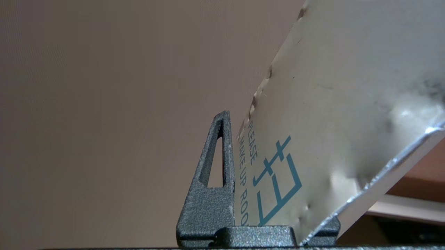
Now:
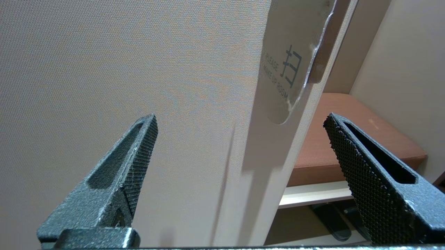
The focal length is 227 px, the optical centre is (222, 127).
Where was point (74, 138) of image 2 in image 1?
[196, 84]
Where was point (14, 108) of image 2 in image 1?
[154, 43]
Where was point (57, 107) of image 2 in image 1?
[191, 48]
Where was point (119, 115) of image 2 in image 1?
[247, 66]
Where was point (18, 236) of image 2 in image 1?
[124, 167]
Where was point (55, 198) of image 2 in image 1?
[161, 140]
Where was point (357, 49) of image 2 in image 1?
out of view
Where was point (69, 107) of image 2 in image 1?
[202, 49]
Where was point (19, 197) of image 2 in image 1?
[134, 132]
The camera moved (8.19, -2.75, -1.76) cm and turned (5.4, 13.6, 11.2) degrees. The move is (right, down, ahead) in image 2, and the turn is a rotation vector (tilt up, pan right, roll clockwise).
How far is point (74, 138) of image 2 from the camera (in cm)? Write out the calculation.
Match in image 1: (196, 84)
Lens distortion: small
With the camera's turn undone = (196, 84) rotated by (-5.4, -13.6, -11.2) degrees = (133, 115)
Shift in x = 133 - 74 = 59 px
Pixels from centre = 133 - 222 = -89 px
Depth = (focal length × move right - pixels from centre × move ahead) / shift = (227 × 8.19 - (-89) × (-1.76)) / 59 = (1859.13 - 156.64) / 59 = 1702.49 / 59 = 28.9 cm
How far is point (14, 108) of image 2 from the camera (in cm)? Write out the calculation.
Match in image 1: (154, 43)
Lens distortion: small
With the camera's turn undone = (154, 43) rotated by (-5.4, -13.6, -11.2) degrees = (78, 80)
Shift in x = 78 - 14 = 64 px
Pixels from centre = 78 - 222 = -144 px
Depth = (focal length × move right - pixels from centre × move ahead) / shift = (227 × 8.19 - (-144) × (-1.76)) / 64 = (1859.13 - 253.44) / 64 = 1605.69 / 64 = 25.1 cm
